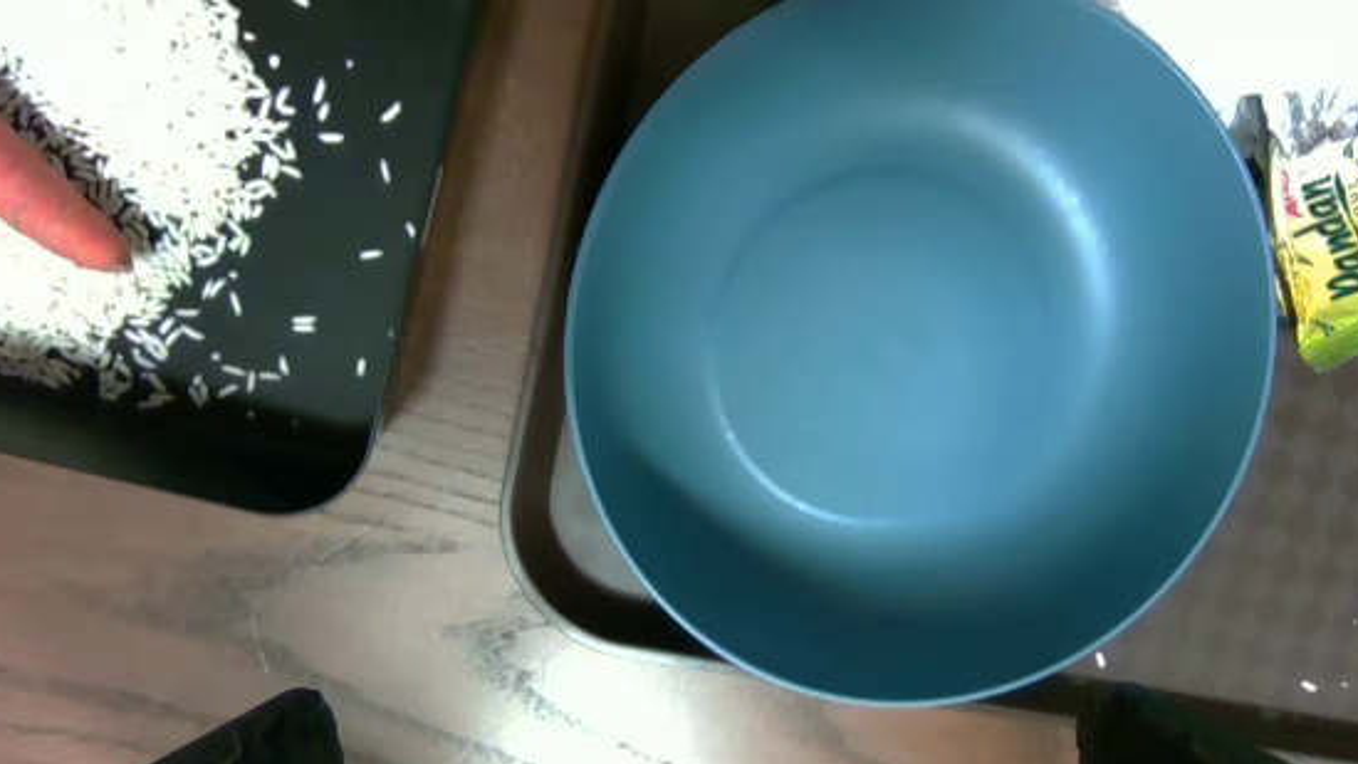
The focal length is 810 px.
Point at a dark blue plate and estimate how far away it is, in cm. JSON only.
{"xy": [923, 347], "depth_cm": 26.5}
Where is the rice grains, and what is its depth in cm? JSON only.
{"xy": [53, 292], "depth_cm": 23.4}
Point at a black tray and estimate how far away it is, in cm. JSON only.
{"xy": [315, 424], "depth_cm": 25.0}
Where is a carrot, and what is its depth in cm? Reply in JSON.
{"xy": [11, 161], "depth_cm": 21.2}
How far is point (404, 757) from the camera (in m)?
0.277
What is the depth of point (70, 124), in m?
0.226
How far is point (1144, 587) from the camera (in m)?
0.241
